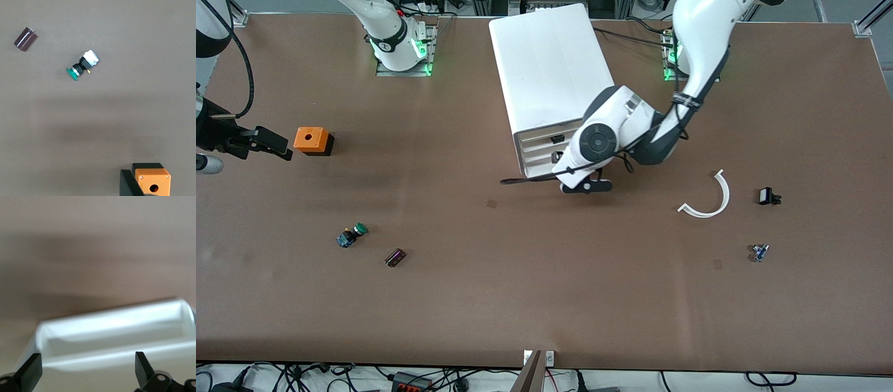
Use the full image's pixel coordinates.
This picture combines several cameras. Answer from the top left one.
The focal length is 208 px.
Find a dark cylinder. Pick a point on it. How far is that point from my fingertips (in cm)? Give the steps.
Where the fingertips would meet: pixel (61, 173), depth ≈ 16.4 cm
Dark cylinder: pixel (26, 39), depth ≈ 49.2 cm
Ahead = object depth − fingertip depth = 49.2 − 16.4 = 32.8 cm
Right of the fingertips ≈ -10.4 cm
Down from the fingertips ≈ -19.9 cm
Straight-line distance = √(ahead² + right² + down²) = √(32.8² + (-10.4)² + (-19.9)²) = 39.7 cm
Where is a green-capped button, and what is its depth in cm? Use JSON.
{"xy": [81, 65], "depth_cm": 49.7}
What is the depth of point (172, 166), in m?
0.556
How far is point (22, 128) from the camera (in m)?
0.552
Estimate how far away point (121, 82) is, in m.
0.523
